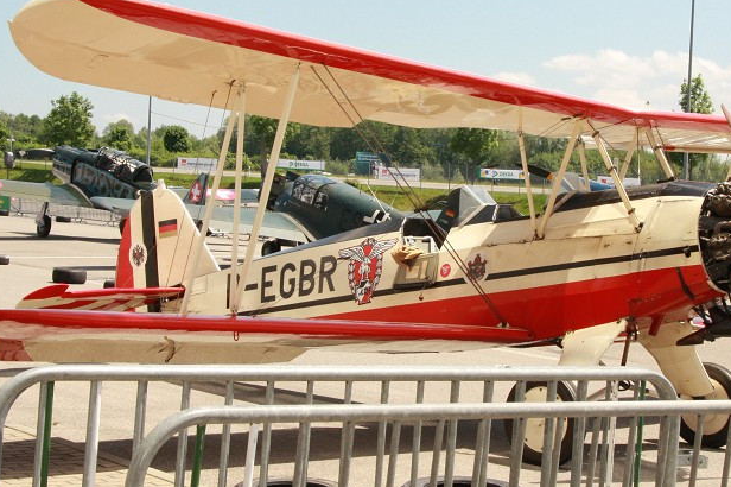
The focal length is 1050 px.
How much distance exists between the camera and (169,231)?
10.7 metres

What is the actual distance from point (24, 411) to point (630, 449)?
568cm

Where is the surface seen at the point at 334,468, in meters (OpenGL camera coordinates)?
(-0.21, -1.49, -6.99)

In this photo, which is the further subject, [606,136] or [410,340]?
[606,136]

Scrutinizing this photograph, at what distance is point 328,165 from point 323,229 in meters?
38.5

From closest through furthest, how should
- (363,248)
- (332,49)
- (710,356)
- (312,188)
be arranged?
1. (332,49)
2. (363,248)
3. (710,356)
4. (312,188)

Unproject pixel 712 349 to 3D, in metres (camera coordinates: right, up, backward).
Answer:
(4.74, -1.45, -14.04)

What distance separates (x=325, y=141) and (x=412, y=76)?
5841cm

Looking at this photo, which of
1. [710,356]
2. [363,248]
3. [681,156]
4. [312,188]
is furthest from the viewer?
[681,156]

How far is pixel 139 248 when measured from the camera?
1103cm

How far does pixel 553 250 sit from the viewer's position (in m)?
8.05

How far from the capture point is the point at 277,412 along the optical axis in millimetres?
2893

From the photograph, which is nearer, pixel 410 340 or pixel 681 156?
pixel 410 340

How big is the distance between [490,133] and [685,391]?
41277 millimetres

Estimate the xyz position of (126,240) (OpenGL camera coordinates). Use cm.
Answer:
(-253, 3, -1126)

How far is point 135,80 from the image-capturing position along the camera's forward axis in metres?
8.71

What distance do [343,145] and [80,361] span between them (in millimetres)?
58915

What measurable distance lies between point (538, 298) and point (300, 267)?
233 centimetres

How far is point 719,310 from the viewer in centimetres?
762

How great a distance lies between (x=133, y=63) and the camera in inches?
323

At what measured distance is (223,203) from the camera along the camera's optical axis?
34.7 metres

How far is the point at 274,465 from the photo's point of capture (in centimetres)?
690
